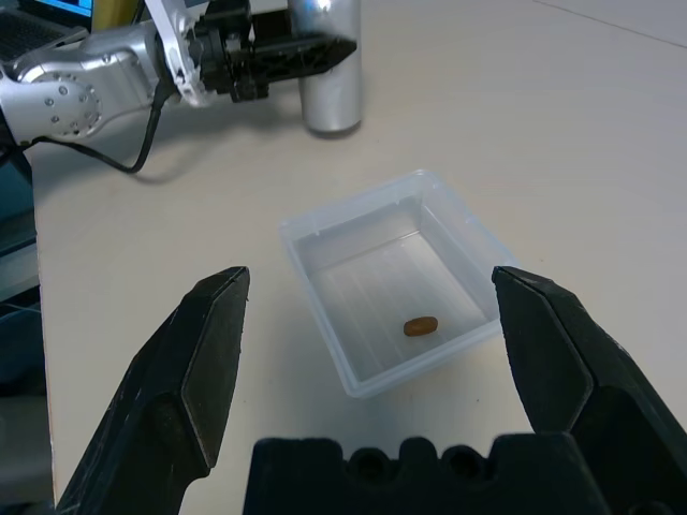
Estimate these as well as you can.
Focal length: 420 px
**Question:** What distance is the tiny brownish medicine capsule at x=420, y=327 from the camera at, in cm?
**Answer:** Roughly 24.6 cm.

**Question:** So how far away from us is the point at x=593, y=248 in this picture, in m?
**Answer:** Looks like 0.270 m.

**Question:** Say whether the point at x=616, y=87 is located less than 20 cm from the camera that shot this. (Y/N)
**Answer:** N

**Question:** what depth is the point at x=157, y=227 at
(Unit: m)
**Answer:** About 0.342 m from the camera.

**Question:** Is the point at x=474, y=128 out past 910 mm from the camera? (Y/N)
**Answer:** N

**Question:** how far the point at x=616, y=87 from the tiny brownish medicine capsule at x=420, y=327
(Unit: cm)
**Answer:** Just about 32.2 cm.

